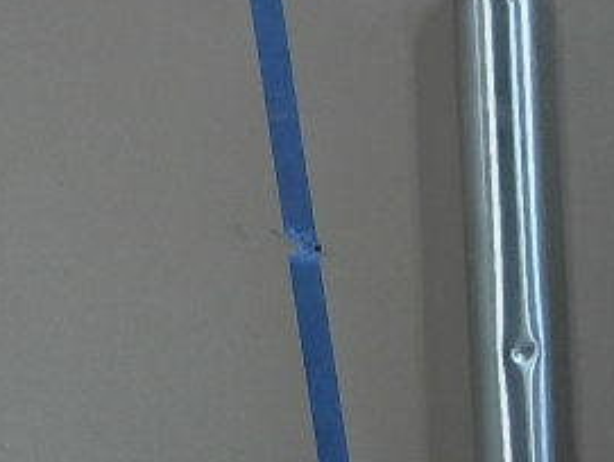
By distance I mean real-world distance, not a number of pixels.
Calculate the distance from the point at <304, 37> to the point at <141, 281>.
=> Approximately 9.3 cm
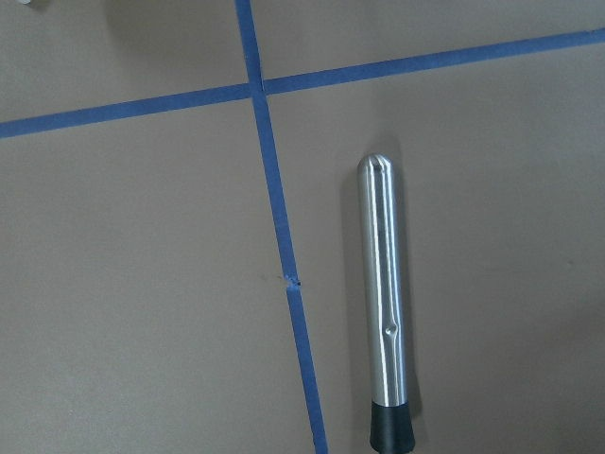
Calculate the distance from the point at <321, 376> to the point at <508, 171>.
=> Approximately 20.0 cm
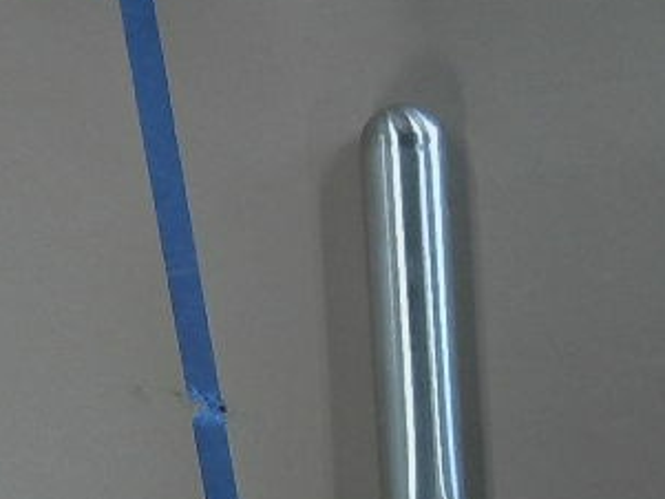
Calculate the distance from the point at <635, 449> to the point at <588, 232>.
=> Approximately 7.1 cm
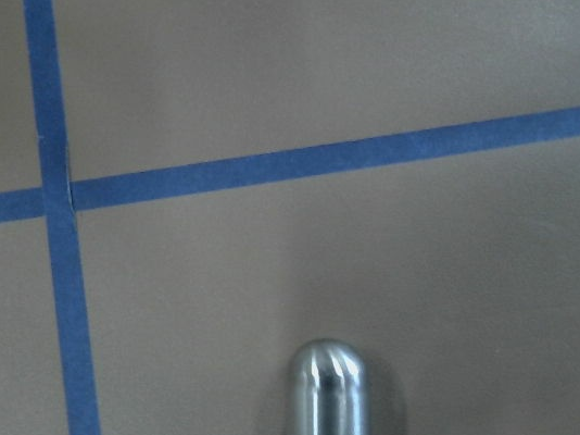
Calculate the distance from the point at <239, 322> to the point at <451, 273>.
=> Approximately 7.0 cm
